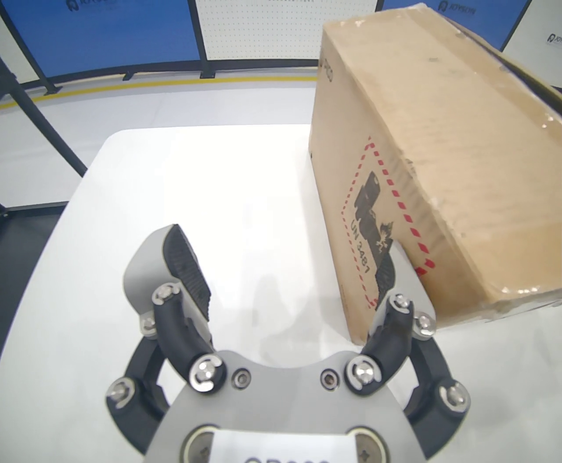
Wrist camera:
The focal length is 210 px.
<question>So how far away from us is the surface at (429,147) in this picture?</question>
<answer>Around 11cm.</answer>
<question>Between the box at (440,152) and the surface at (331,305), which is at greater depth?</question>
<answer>The surface at (331,305).</answer>
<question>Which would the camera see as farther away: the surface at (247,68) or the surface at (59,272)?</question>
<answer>The surface at (247,68).</answer>
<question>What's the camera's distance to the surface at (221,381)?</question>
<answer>Around 6cm.</answer>
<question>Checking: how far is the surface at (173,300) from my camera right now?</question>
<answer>Around 7cm.</answer>
